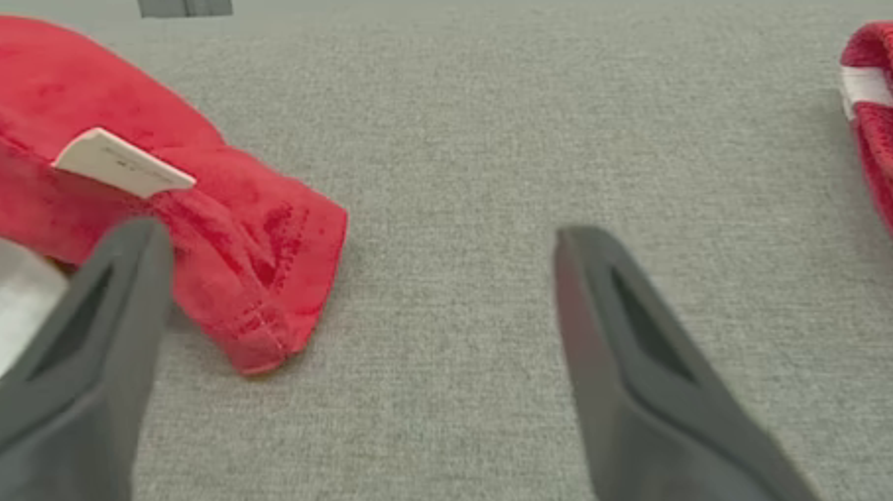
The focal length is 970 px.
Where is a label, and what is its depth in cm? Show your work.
Pixel: (95, 154)
Endpoints: (69, 144), (189, 188)
Size in the image = √((189 − 69)² + (188 − 144)²) = 128 px
Actual size ≈ 3.1 cm
Depth = focal length × actual size / size in the image = 970 × 3.1 / 128 = 23.5 cm
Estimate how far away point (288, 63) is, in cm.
40.6
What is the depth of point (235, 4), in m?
0.786
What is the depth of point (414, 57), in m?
0.406
